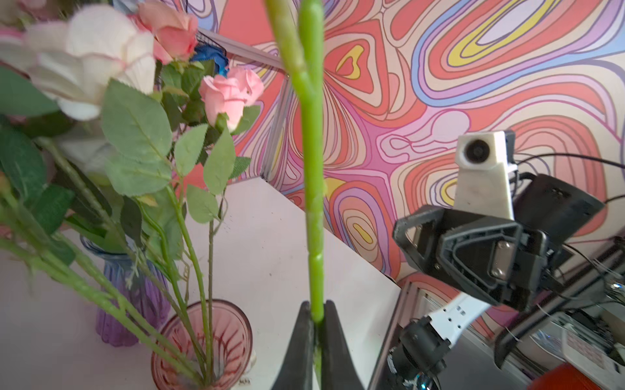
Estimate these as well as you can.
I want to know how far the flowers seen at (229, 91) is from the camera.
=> Roughly 0.240 m.
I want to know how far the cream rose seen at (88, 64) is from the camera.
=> Roughly 0.122 m.
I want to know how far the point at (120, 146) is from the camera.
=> Roughly 0.152 m.
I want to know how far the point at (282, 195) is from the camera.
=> Roughly 0.927 m.
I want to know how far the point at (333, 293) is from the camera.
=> Roughly 0.622 m.
